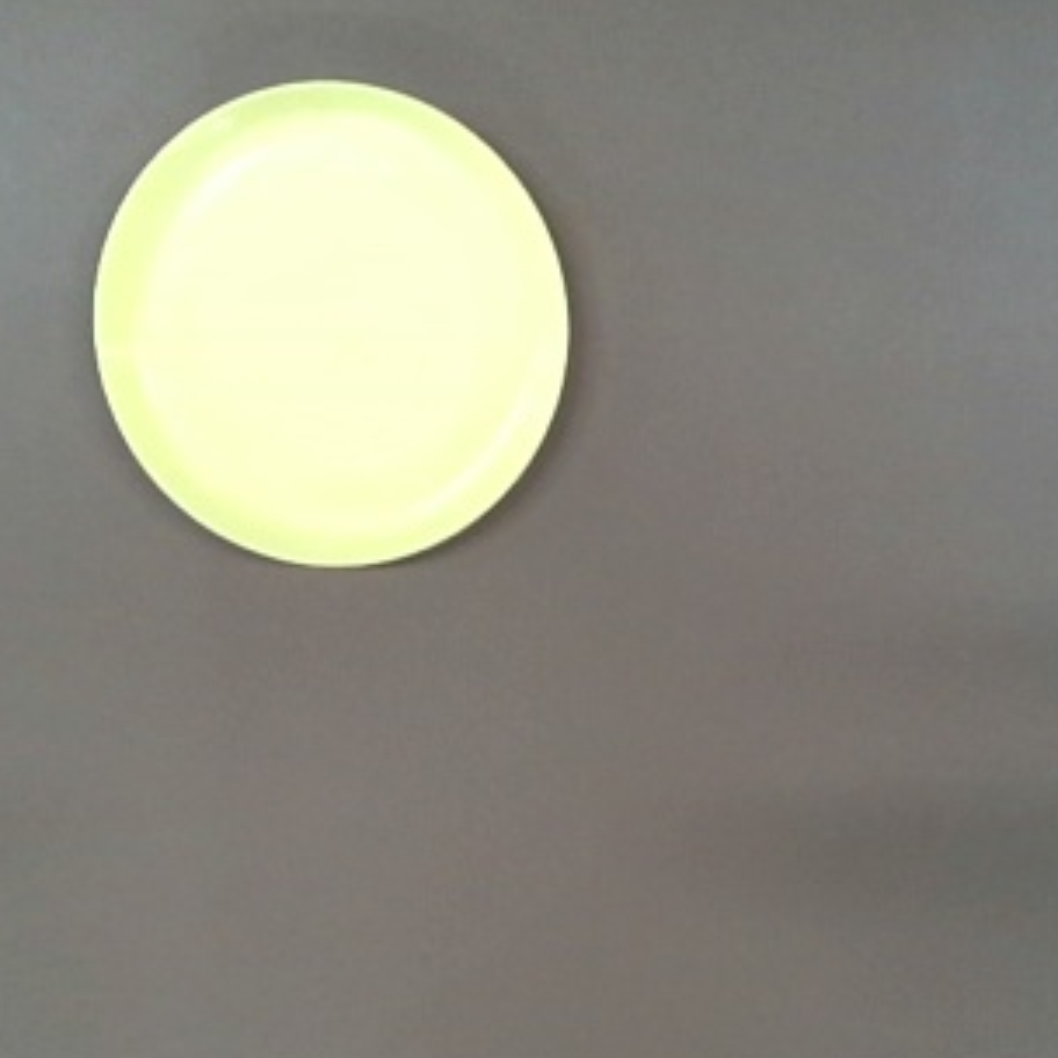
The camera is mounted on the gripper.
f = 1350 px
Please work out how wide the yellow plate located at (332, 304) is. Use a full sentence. The yellow plate located at (332, 304) has a width of 7.3 in.
